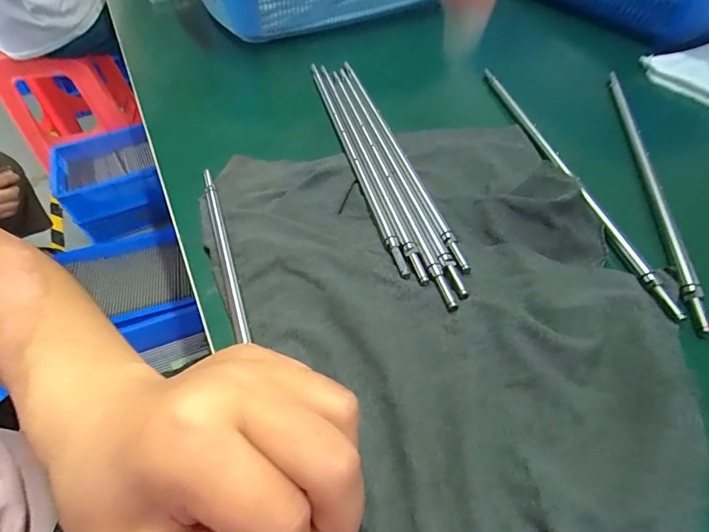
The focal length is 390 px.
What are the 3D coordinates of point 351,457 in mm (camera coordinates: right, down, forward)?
(-1, 56, 114)

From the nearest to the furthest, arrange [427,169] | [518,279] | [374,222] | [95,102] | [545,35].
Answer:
[518,279]
[374,222]
[427,169]
[545,35]
[95,102]

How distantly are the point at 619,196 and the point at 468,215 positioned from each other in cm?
41.0

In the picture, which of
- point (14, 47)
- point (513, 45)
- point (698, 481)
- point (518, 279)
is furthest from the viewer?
point (14, 47)

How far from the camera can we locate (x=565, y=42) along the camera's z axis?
507 millimetres

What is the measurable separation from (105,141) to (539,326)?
1454 millimetres

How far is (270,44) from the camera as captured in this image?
43.2 centimetres

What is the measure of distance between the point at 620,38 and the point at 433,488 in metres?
0.529

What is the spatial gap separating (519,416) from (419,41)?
1.708ft

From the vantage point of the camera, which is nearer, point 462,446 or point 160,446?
point 160,446

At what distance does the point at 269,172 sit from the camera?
10.93 inches

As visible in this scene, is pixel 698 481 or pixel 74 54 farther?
pixel 74 54

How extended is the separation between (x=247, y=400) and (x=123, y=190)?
1.253 m

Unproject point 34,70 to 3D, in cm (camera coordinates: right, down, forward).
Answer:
(-85.0, -51.9, 103.5)

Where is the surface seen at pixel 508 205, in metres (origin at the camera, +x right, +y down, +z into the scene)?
(0.088, -0.035, 0.223)

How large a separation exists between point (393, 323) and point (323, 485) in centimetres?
9.2

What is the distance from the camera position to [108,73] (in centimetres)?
123.6

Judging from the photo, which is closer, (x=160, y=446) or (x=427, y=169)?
(x=160, y=446)

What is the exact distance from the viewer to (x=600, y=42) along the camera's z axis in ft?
1.537

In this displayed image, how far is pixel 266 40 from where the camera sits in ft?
1.407

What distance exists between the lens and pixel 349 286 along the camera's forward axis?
0.204 m

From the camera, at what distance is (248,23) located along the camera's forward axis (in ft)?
1.370

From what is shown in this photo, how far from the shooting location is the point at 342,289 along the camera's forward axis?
0.661ft
